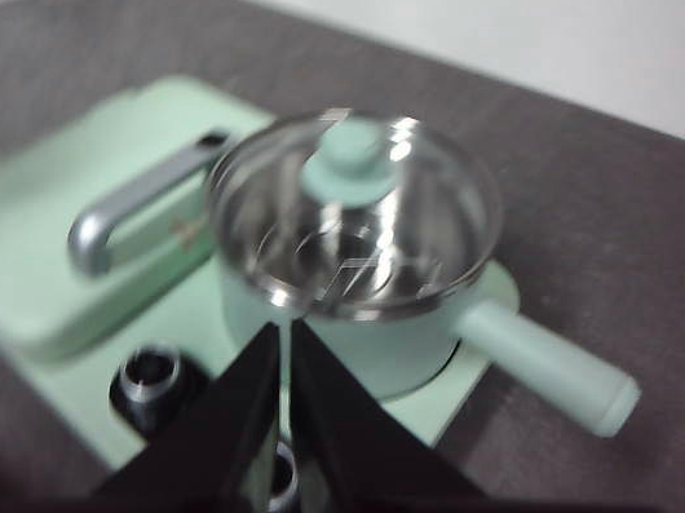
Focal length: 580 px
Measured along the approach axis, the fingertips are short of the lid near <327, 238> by 24.2 centimetres.
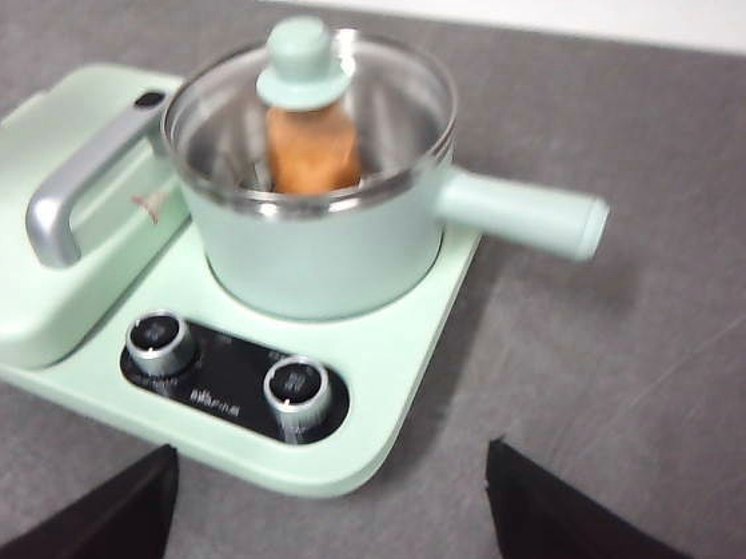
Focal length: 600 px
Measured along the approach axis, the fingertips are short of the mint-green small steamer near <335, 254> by 19.3 centimetres.
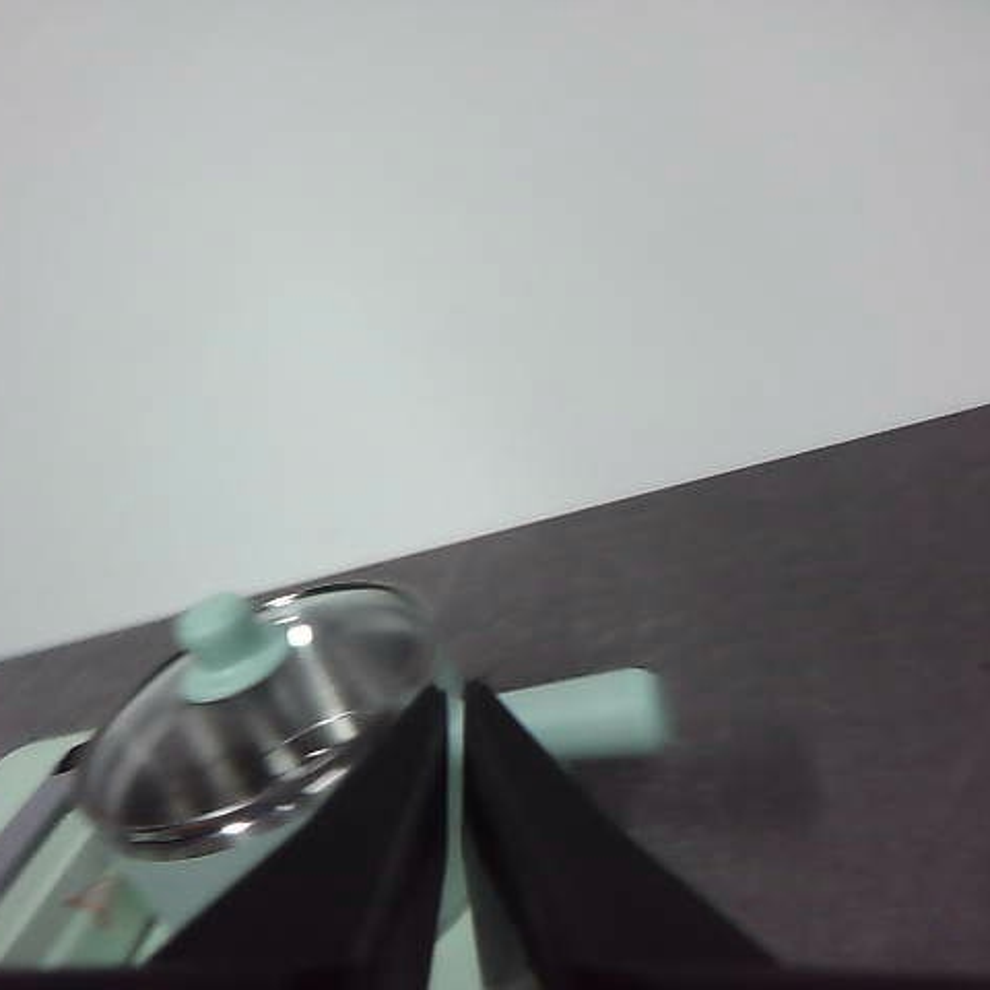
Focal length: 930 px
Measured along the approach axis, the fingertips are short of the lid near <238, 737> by 18.5 centimetres.
